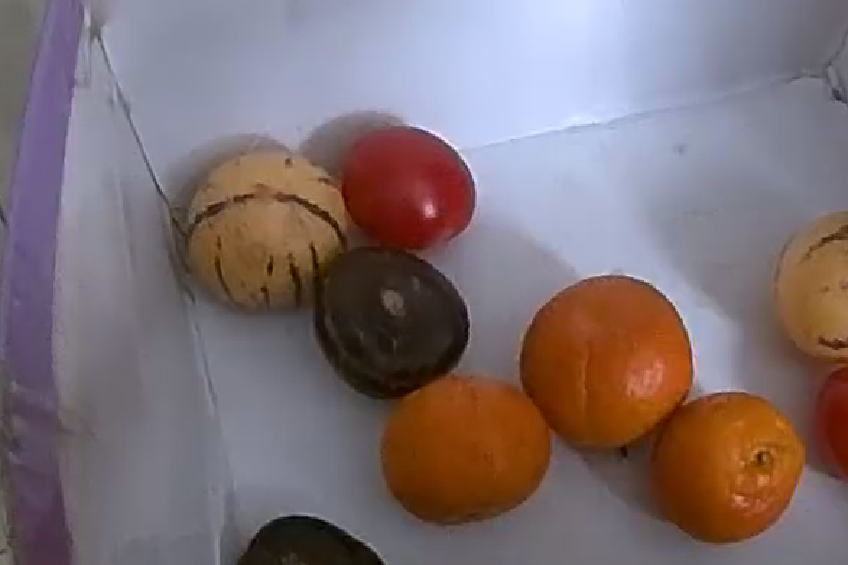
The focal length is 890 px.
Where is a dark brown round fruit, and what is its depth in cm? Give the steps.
Location: (390, 320)
Edge pixels: (322, 351), (451, 283)
Span in the image = √((451 − 322)² + (351 − 283)²) = 146 px
True span ≈ 4.0 cm
Distance from the camera = focal length × true span / span in the image = 890 × 4.0 / 146 = 24.4 cm
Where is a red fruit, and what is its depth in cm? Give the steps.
Location: (408, 182)
Edge pixels: (382, 129), (431, 245)
Span in the image = √((431 − 382)² + (245 − 129)²) = 126 px
True span ≈ 3.7 cm
Distance from the camera = focal length × true span / span in the image = 890 × 3.7 / 126 = 26.1 cm
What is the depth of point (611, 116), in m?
0.30
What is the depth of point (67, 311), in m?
0.15
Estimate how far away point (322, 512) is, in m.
0.23
